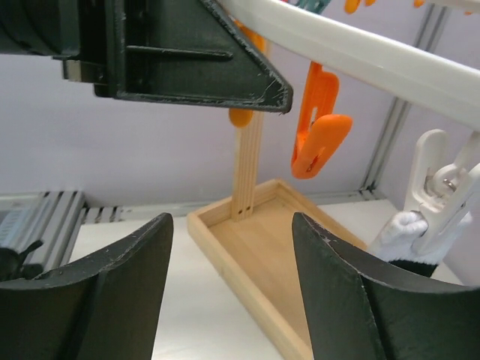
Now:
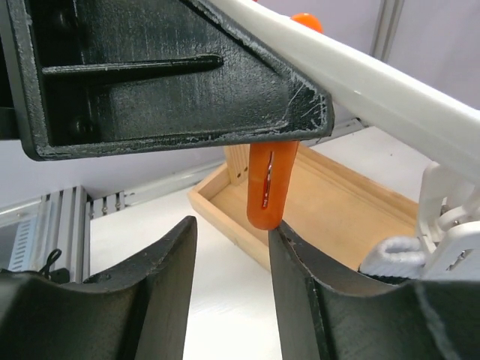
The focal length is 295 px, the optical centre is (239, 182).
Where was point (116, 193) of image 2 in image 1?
[114, 207]
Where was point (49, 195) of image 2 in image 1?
[48, 193]
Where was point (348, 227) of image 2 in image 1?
hidden
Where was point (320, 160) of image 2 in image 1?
[319, 214]
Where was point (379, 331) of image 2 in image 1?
on the gripper
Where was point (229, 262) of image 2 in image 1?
[211, 293]
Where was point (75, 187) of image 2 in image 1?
[76, 192]
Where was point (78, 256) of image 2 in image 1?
[58, 254]
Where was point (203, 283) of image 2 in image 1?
[179, 308]
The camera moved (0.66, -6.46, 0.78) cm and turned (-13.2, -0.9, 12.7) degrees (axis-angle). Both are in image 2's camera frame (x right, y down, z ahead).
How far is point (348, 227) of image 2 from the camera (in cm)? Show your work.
Match in image 1: hidden, so can't triangulate
Estimated depth ≈ 51.9 cm
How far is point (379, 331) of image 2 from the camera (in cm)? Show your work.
Match in image 1: it moves with the camera, so can't triangulate
Estimated depth ≈ 3.8 cm
